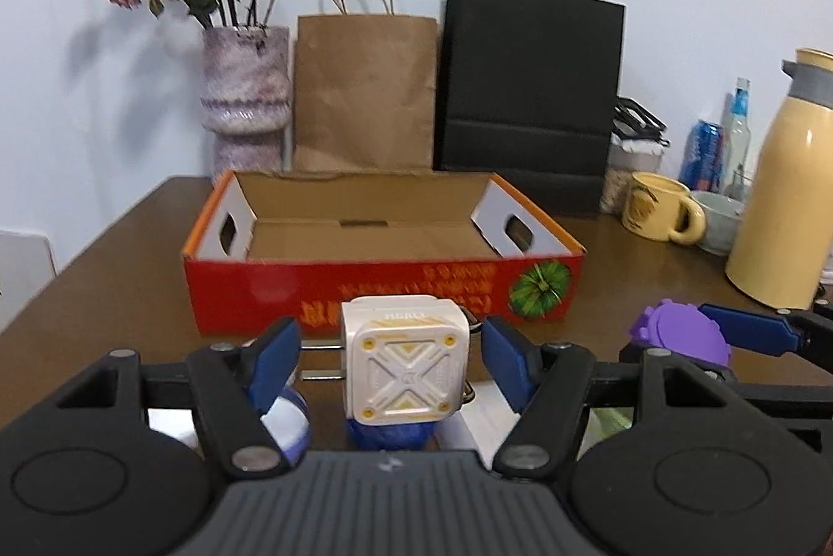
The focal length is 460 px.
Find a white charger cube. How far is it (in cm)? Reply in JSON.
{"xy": [406, 346], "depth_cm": 13.8}
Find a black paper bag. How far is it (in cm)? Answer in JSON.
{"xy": [530, 60], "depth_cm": 59.0}
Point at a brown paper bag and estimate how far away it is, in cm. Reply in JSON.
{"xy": [365, 71], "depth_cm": 63.6}
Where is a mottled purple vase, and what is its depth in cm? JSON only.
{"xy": [246, 99], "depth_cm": 57.9}
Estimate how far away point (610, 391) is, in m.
0.093
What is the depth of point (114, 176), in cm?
74.1
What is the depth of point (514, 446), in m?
0.063
